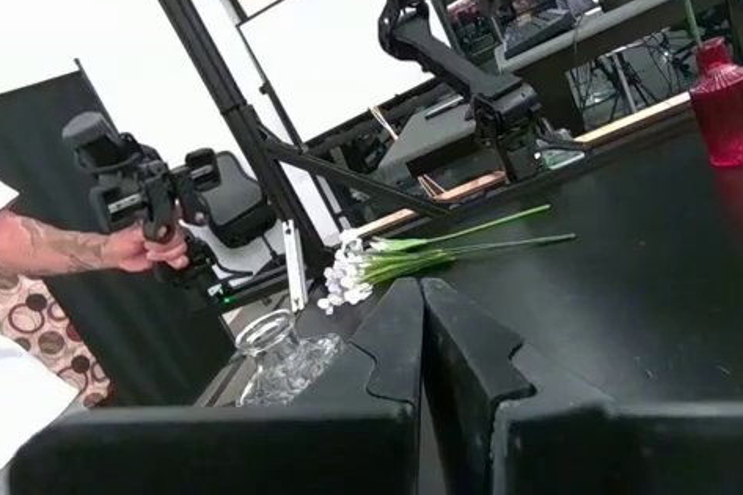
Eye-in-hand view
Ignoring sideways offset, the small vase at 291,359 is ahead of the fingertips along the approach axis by 0.204 metres.
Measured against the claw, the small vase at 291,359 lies left.
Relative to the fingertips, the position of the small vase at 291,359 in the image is lower.
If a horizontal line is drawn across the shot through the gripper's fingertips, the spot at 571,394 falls below it.
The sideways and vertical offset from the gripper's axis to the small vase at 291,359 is 0.073 metres to the left and 0.166 metres down.
